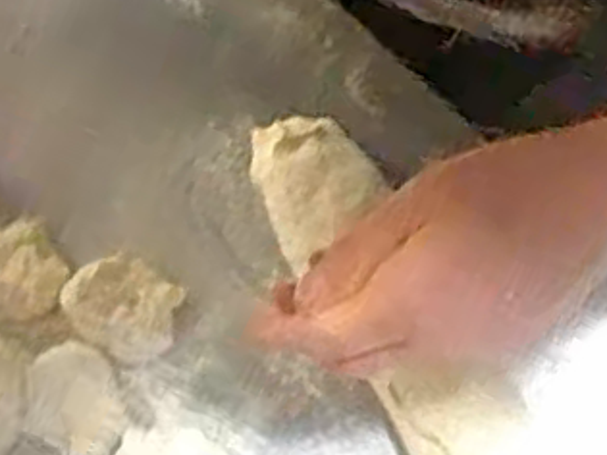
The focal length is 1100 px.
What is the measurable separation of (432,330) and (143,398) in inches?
6.41

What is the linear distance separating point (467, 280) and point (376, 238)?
0.03 metres

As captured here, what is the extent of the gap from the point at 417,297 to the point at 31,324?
19.1 cm

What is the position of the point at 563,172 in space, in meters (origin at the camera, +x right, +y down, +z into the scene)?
(0.081, -0.017, 0.339)

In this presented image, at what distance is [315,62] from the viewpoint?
506 mm

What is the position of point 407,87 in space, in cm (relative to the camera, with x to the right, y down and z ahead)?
(4.8, -6.4, 49.9)

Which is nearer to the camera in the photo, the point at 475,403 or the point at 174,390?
the point at 475,403

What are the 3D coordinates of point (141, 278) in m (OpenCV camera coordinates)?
(-0.068, 0.021, 0.462)

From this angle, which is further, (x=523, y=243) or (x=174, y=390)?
(x=174, y=390)

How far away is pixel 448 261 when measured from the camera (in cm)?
34.8

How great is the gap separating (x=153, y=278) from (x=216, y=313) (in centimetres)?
3.6

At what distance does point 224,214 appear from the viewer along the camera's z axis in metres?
0.49

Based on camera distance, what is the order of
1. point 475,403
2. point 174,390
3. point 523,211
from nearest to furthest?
point 523,211, point 475,403, point 174,390

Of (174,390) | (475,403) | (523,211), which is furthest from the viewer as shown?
(174,390)

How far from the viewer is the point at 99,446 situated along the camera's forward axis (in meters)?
0.46

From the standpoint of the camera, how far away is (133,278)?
465 millimetres

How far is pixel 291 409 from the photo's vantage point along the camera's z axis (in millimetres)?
474

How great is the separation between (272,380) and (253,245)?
2.41 inches

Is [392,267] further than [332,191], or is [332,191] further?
[332,191]

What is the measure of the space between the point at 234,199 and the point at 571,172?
193 mm

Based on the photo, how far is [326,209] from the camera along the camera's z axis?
0.45 m

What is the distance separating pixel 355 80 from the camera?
0.50 m

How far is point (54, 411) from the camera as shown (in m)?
0.46
